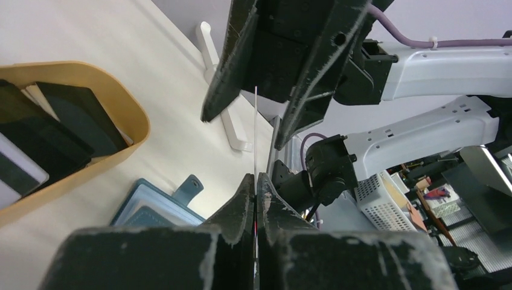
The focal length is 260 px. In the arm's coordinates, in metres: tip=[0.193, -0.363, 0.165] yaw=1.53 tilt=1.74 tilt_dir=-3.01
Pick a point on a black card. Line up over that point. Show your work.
Black card: pixel (57, 150)
Where the gripper would land: (124, 276)
Gap right in the image ≈ -0.097 m
Gap up in the image ≈ 0.052 m
Image right, in the arm's axes = (cos(yaw), sin(yaw)) = (cos(1.53), sin(1.53)) = (0.041, 0.999)
Image up, in the arm's axes = (-sin(yaw), cos(yaw)) = (-0.999, 0.041)
Move = gap right × image right + gap up × image up = -0.097 × (0.041, 0.999) + 0.052 × (-0.999, 0.041) = (-0.056, -0.095) m
New position = tip + move = (0.193, -0.363) + (-0.056, -0.095) = (0.137, -0.458) m
Distance to move = √((-0.056)² + (-0.095)²) = 0.110 m
Lined up to begin with (within 0.02 m)? 0.110 ≥ 0.02, so no
